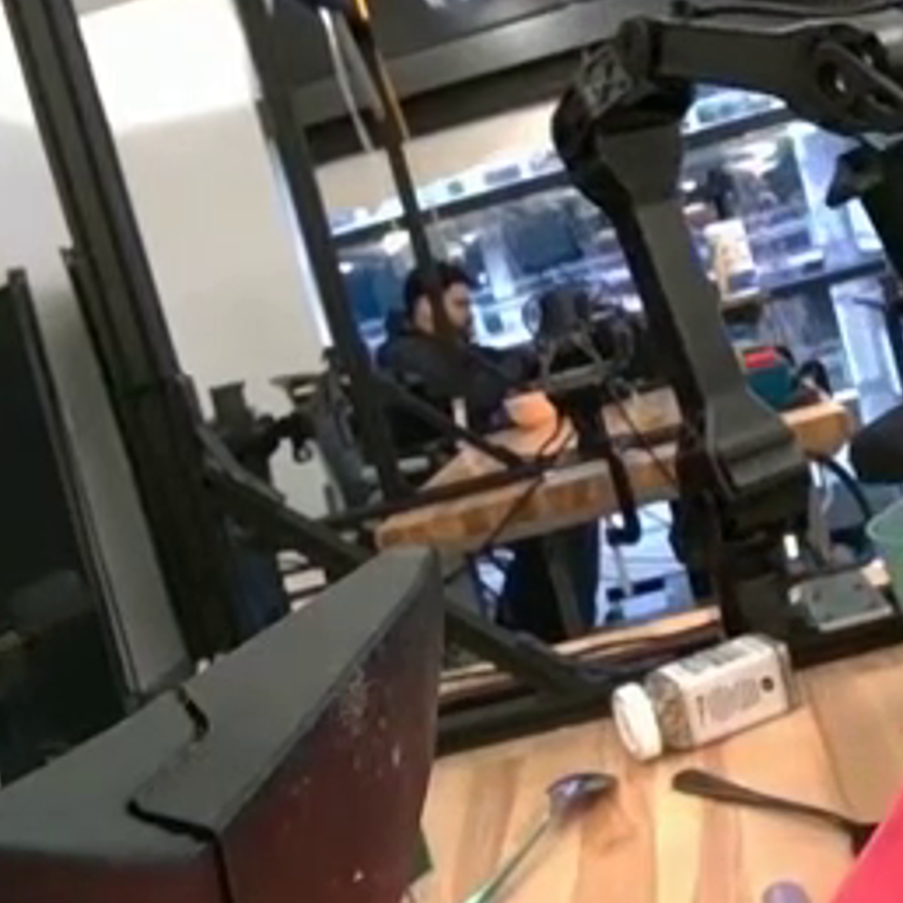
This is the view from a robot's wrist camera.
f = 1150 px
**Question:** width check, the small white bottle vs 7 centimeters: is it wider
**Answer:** No.

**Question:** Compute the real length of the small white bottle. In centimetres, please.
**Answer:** It measures roughly 11.1 centimeters.

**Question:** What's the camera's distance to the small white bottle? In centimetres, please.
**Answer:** The small white bottle sits about 68.2 centimeters away.

